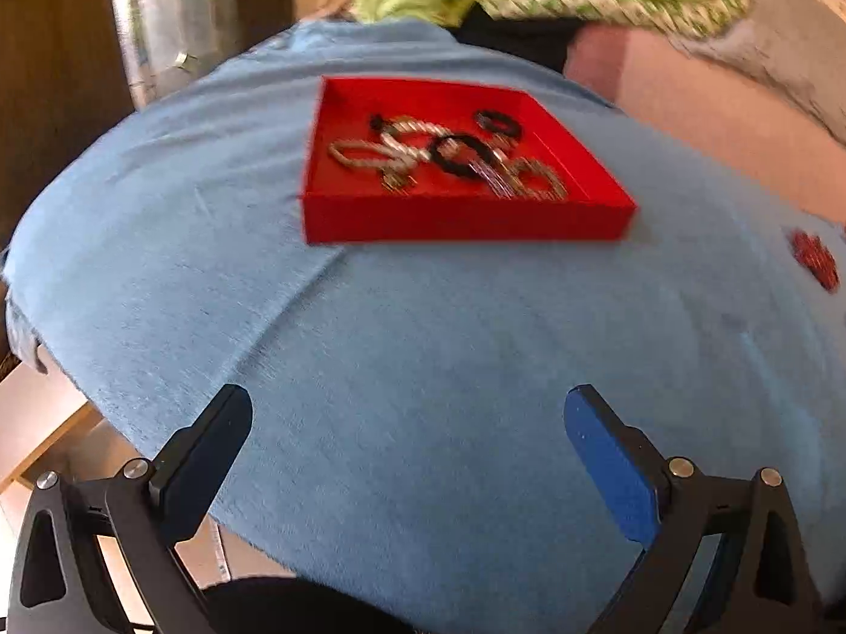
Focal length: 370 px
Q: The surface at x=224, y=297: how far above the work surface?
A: 0.000m
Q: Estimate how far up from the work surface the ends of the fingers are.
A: 0.034m
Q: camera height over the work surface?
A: 0.155m
